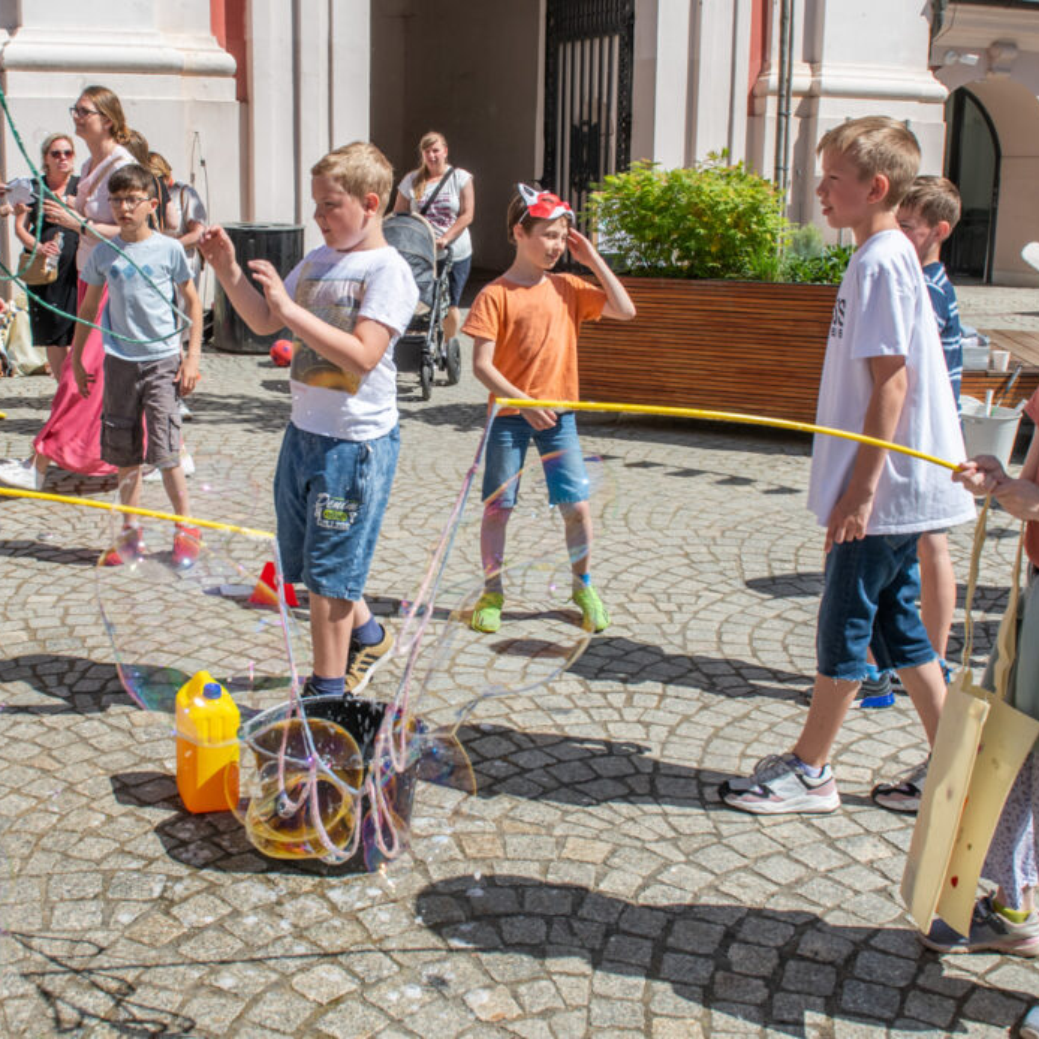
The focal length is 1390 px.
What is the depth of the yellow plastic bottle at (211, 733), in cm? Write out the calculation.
Endpoints: (207, 671), (207, 813)
Actual size ≈ 37.1 cm
Size in the image = 813 - 671 = 142 px
Depth = focal length · actual size / size in the image = 1390 · 37.1 / 142 = 363.2 cm
